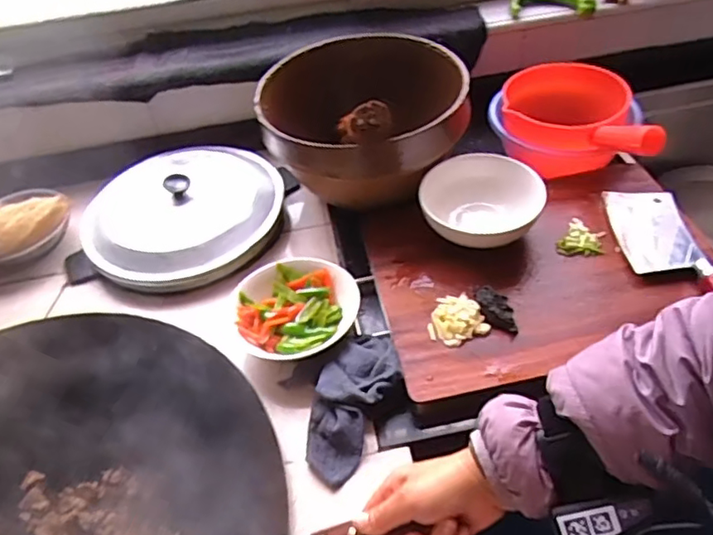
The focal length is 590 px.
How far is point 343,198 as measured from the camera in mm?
777

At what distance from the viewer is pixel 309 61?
0.863 m

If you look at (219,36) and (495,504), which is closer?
(495,504)

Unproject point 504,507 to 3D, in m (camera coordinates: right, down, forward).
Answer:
(0.109, 0.176, 0.434)

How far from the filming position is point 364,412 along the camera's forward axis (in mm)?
599

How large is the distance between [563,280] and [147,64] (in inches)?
27.04

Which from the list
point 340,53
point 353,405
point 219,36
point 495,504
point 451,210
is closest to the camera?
point 495,504

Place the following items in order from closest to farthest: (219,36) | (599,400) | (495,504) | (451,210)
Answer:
(599,400), (495,504), (451,210), (219,36)

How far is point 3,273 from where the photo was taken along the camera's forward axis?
827mm

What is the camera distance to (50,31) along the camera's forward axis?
0.923 meters

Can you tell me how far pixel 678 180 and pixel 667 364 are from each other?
0.757m

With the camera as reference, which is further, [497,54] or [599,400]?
[497,54]

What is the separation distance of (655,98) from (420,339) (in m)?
0.640

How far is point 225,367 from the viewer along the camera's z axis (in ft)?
2.126

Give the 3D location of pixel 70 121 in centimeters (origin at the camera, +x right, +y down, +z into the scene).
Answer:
(-43.6, -22.3, 90.2)

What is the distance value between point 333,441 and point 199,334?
8.91 inches

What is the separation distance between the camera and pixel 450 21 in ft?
3.099

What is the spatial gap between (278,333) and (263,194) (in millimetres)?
246

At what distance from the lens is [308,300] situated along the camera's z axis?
69.1 centimetres

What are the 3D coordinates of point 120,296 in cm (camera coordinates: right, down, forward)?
(-30.5, 3.8, 76.4)

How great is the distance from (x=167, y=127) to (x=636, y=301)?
70.6 centimetres

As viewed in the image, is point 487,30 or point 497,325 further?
point 487,30

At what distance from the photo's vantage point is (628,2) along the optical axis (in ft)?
3.073
